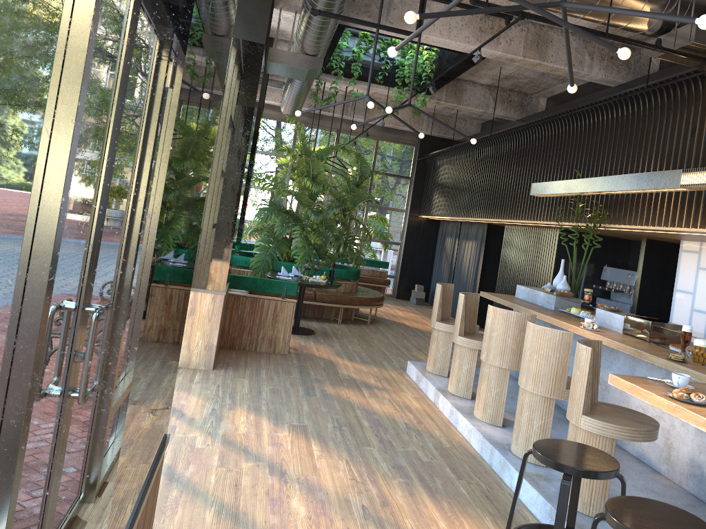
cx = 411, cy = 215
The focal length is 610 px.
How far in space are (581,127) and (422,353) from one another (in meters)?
3.70

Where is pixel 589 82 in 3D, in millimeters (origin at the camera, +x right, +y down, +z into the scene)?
(2837, -2132, 9782)

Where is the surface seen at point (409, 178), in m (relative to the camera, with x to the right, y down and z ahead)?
(-0.04, -0.90, 14.91)

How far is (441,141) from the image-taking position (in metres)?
14.9

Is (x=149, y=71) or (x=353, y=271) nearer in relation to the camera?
(x=149, y=71)

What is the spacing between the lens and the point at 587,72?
7.78 metres

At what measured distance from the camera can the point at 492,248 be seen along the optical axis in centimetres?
1197

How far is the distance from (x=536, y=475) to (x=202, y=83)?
357cm

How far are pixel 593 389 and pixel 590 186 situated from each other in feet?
8.76

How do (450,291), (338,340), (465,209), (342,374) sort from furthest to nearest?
(465,209) → (338,340) → (450,291) → (342,374)

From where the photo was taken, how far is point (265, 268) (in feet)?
32.0

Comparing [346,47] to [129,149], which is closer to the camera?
[129,149]

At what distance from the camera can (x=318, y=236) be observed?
11.4 metres

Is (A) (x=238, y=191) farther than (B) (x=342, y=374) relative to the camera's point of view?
No

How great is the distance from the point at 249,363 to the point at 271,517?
335 cm

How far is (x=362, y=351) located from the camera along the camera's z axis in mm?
7999

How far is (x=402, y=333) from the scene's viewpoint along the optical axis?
9.86 m

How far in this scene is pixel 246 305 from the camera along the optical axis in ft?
23.2

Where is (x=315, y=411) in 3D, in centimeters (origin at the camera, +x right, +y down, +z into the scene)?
(-82, 168, 523)

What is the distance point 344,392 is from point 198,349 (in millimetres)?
1494

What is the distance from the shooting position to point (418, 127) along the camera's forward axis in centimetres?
1411

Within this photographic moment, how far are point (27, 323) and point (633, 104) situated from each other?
653 cm

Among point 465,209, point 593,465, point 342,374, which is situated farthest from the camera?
point 465,209
